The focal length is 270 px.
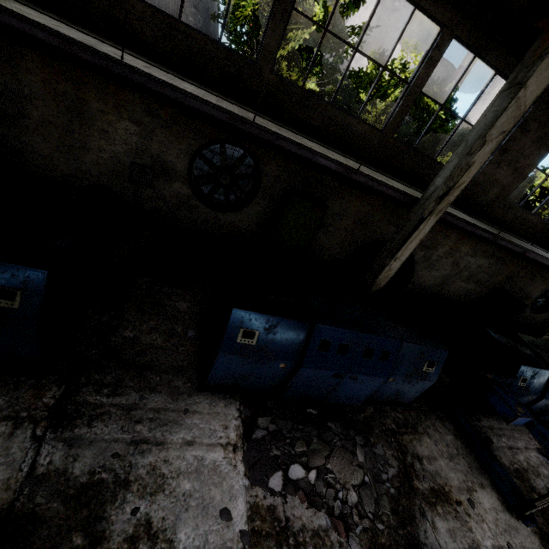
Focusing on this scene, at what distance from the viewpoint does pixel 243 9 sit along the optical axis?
10.6 metres

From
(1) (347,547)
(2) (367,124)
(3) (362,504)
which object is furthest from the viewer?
(2) (367,124)

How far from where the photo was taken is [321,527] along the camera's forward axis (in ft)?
13.4

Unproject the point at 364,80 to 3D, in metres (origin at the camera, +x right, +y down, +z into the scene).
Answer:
(5.04, -10.82, 15.28)

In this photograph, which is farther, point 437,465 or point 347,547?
point 437,465

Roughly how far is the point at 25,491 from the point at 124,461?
3.34 ft

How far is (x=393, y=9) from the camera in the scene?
59594 mm

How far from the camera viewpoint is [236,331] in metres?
4.52

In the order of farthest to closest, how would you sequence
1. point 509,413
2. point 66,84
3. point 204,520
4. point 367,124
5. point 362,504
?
point 367,124
point 66,84
point 509,413
point 362,504
point 204,520

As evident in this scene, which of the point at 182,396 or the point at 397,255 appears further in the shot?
the point at 397,255

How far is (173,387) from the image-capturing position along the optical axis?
4.82 m

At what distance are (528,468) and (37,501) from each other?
10.1 m

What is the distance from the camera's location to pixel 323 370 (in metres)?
5.15

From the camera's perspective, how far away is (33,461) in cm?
340

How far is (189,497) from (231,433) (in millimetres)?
1038

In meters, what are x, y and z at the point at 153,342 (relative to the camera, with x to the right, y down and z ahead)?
(-2.36, 1.33, 5.34)

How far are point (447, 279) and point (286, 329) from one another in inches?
432

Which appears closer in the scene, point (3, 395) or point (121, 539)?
point (121, 539)

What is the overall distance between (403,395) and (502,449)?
322cm

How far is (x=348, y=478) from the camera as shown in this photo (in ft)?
14.6

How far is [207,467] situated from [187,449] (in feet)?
1.32

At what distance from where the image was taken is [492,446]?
6957 mm

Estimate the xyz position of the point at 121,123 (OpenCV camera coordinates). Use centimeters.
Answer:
(-396, -389, 710)
